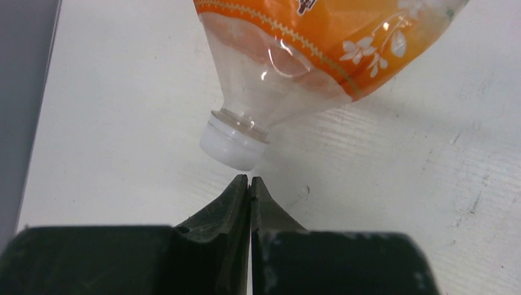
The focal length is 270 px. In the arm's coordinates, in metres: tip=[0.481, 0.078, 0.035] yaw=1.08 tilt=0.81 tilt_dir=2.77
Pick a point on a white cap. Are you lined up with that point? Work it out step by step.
White cap: at (228, 145)
Spot straight below the gripper: (255, 174)
Offset right in the image ≈ -0.005 m
Offset up in the image ≈ 0.021 m
Image right, in the arm's axes = (cos(yaw), sin(yaw)) = (cos(1.08), sin(1.08)) = (0.471, 0.882)
Image up, in the arm's axes = (-sin(yaw), cos(yaw)) = (-0.882, 0.471)
Move = offset right × image right + offset up × image up = -0.005 × (0.471, 0.882) + 0.021 × (-0.882, 0.471) = (-0.021, 0.005) m
Goal = tip + move = (0.481, 0.078) + (-0.021, 0.005) = (0.460, 0.083) m
Distance to move = √((-0.021)² + 0.005²) = 0.022 m
Lined up (within 0.02 m)? 0.022 ≥ 0.02, so no
